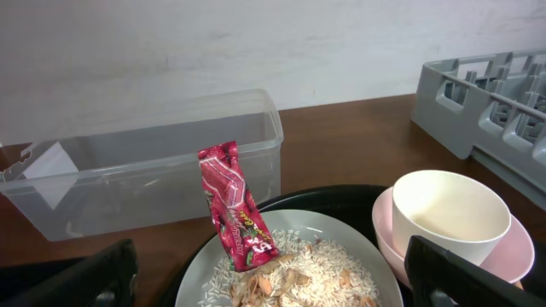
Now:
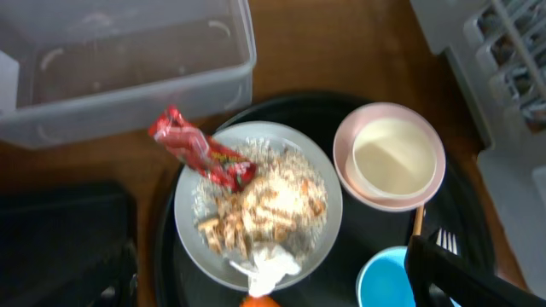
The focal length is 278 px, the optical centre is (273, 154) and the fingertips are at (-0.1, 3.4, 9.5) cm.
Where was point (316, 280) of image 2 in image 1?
out of view
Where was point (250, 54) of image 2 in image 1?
[277, 134]
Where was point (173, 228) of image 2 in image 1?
out of view
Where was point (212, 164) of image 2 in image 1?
[233, 221]
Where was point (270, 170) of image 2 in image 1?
[299, 254]
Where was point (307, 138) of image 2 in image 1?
[343, 223]
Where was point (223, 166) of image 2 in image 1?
[241, 233]
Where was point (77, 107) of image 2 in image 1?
[114, 171]
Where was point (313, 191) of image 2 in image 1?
[358, 283]
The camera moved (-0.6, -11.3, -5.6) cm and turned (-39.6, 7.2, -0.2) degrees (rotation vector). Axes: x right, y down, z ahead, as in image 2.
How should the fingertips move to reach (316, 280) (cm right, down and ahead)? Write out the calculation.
In image 1: out of view, so can't triangulate
Estimated depth ≈ 30.0 cm
Right of the camera ≈ 4.6 cm
Down from the camera ≈ 13.8 cm
Offset = (right, down, depth) - fingertips = (4.6, 13.8, 30.0) - (-0.1, 3.4, 9.5) = (4.7, 10.4, 20.5) cm
Between the fingers? no
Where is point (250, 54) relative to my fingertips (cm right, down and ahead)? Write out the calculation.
In image 1: (277, 134)
Lens distortion: small
Corrected for the turn = (277, 134) rotated by (39.6, -7.2, 0.2) degrees = (236, -113)
Disparity in y = -113 - 54 = -167 px
Pixels from centre = -113 - 154 = -267 px
Depth = (focal length · move down - pixels from centre · move ahead) / disparity = (278 · (-11.3) - (-267) · (-5.6)) / (-167) = (-3141.4 - 1495.2) / (-167) = -4636.6 / (-167) = 27.8 cm
Right of the camera = (x - centre x) · depth / focal length = (250 - 273) · 27.8 / 278 = -2.3 cm
Down from the camera = (y - centre y) · depth / focal length = (54 - 154) · 27.8 / 278 = -10.0 cm
Offset = (right, down, depth) - fingertips = (-2.3, -10.0, 27.8) - (-0.1, 3.4, 9.5) = (-2.2, -13.4, 18.3) cm
Between the fingers? no
